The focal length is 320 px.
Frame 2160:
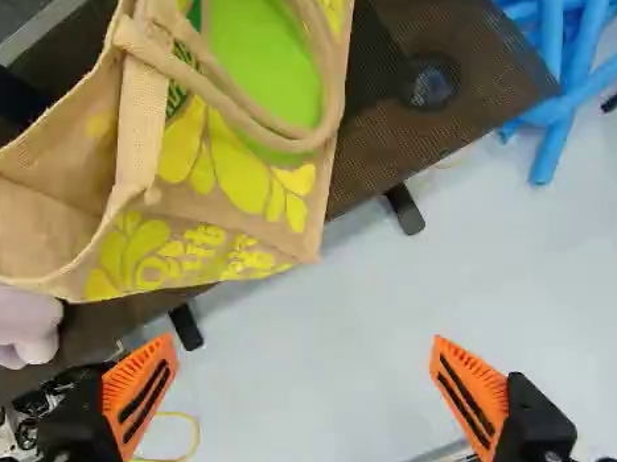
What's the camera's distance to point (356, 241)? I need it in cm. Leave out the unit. 109.2
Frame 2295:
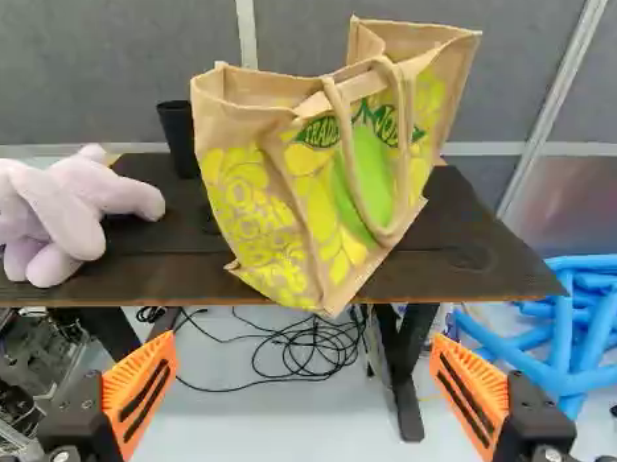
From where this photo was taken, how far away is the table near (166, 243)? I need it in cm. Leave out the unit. 58.6
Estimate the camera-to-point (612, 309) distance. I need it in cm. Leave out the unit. 109.2
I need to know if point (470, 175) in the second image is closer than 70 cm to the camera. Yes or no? No.
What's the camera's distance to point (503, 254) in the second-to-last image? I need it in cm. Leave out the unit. 99.4
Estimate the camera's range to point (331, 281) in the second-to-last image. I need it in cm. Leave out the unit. 107.4
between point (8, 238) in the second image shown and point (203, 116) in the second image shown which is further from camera point (8, 238) in the second image shown
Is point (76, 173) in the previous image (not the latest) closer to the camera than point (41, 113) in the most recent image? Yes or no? Yes.
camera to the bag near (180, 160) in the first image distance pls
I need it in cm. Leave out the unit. 30.2
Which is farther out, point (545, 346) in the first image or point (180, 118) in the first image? point (545, 346) in the first image
